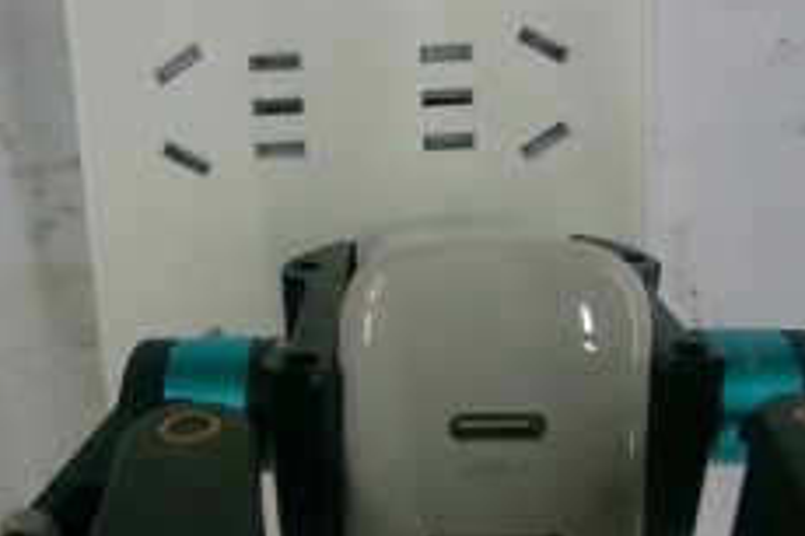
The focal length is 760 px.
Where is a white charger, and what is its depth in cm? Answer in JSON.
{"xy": [491, 324], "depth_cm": 8.2}
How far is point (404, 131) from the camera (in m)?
0.113
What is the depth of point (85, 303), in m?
0.148
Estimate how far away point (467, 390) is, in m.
0.083
